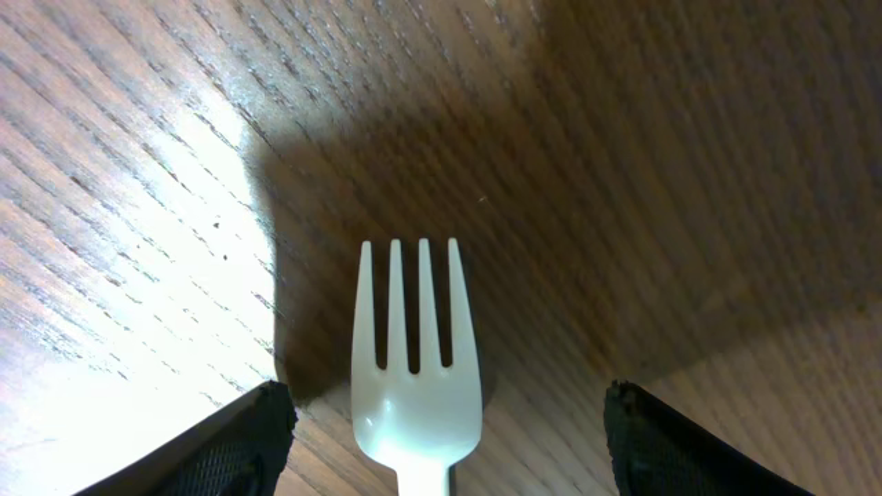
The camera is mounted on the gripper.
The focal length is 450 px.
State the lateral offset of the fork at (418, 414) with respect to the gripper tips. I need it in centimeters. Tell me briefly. 0.4 centimeters left, approximately.
